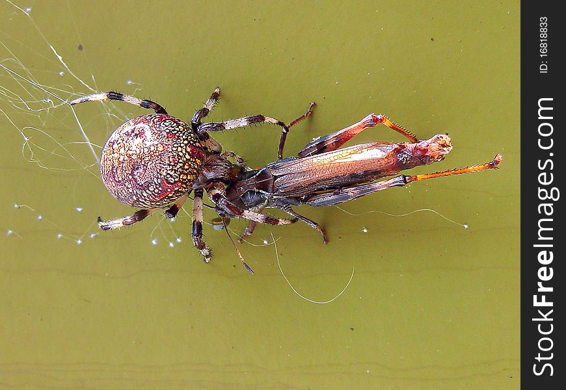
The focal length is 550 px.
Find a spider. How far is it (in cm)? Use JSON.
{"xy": [177, 164], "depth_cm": 7.1}
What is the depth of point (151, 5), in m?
0.085
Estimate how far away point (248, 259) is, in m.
0.084
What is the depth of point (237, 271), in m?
0.085
